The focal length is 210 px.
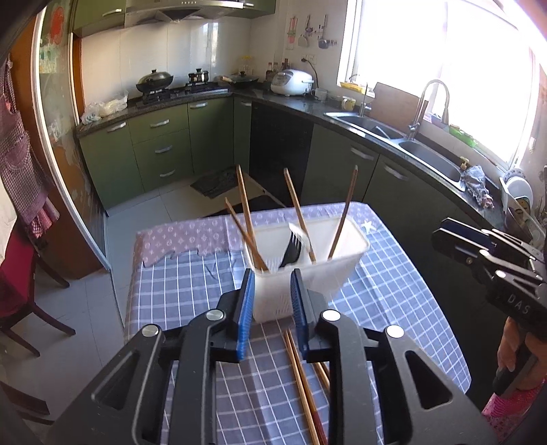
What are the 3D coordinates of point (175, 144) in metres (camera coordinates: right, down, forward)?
(-0.769, -0.638, 1.472)

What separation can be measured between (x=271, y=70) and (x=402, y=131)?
4.204ft

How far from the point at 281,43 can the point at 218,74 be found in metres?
0.71

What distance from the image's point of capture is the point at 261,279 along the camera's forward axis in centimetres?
21.3

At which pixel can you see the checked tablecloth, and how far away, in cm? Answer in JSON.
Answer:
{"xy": [191, 291], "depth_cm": 34.0}

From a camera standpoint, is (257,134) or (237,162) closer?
(257,134)

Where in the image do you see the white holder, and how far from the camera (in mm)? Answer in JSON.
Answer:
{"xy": [309, 277], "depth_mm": 228}

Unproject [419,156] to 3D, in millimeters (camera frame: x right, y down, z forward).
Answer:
(804, -365, 894)

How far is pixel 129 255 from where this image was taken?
1.19 m

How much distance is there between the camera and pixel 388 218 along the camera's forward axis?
869 mm

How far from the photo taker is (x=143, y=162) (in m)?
1.38

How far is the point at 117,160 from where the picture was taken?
1.22 meters

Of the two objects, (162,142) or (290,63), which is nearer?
(162,142)

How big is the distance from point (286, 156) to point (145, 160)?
1086 millimetres

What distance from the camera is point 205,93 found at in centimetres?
134.8

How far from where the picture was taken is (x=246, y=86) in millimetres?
1597

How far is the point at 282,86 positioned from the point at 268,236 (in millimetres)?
1501

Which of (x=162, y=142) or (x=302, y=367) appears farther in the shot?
(x=162, y=142)

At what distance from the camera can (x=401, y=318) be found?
31.6 centimetres
